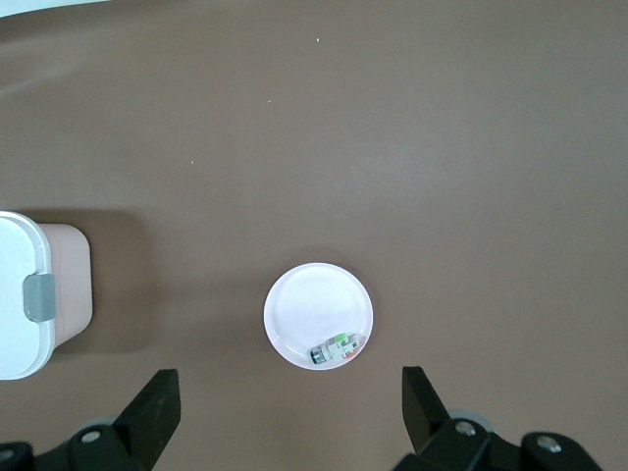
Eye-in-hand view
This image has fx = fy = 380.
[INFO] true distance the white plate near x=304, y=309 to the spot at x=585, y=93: 58.1 centimetres
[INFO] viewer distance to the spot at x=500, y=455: 10.0 centimetres
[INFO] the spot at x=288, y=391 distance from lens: 66.7 centimetres
